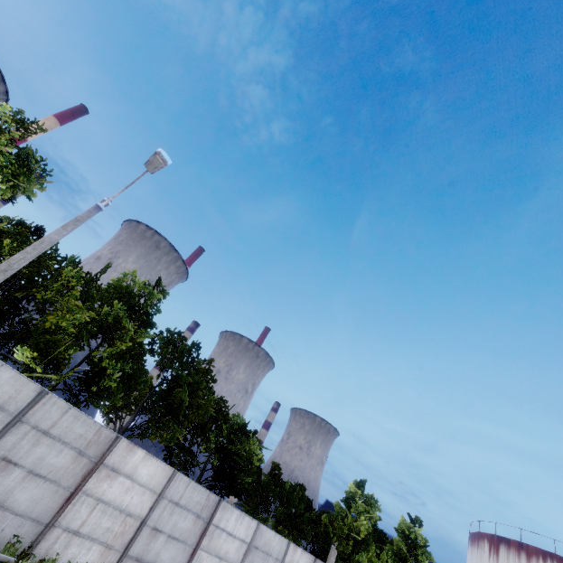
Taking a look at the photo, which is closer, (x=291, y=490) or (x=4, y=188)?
(x=4, y=188)

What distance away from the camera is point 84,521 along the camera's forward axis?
9651 millimetres

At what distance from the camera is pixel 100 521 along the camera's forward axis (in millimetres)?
9967

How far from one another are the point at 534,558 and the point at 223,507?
113 meters

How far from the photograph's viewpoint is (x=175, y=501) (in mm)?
11852

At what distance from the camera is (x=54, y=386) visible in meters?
12.5

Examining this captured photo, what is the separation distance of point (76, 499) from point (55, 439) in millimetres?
2214

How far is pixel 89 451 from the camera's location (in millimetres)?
9836

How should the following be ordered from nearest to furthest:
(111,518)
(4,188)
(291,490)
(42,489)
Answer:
1. (42,489)
2. (111,518)
3. (4,188)
4. (291,490)

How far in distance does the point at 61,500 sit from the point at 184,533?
5341 mm

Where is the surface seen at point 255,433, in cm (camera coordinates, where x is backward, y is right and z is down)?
(-2104, -190, 1103)

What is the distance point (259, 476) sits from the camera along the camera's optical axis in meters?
21.5

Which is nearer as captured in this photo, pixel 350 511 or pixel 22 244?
pixel 22 244

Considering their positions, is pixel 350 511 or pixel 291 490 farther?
pixel 350 511

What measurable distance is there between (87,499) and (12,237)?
36.8ft

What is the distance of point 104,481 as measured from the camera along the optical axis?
10157 mm

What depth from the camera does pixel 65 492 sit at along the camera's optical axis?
931cm

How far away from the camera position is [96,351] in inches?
506

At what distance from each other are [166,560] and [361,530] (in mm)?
19699

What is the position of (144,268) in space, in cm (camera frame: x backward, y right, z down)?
(-7696, -3668, -337)

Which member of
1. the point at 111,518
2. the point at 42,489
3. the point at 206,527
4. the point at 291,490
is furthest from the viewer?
the point at 291,490

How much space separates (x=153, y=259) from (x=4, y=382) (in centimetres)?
7576

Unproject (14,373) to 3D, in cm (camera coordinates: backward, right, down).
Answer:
(-865, -805, 278)
